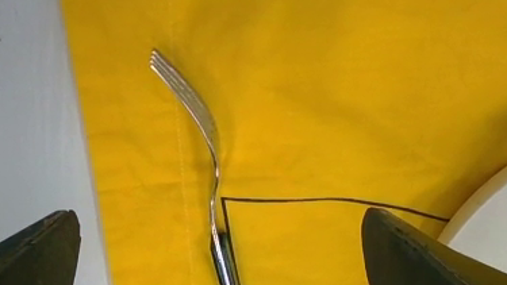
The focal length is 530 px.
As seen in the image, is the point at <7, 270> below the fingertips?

yes

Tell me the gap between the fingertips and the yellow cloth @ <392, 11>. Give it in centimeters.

13.5 centimeters

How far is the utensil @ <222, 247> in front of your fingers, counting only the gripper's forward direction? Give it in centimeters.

5.8 centimeters

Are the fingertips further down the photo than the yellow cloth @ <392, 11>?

yes

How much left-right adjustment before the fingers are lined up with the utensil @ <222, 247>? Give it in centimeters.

right 0.2 centimeters

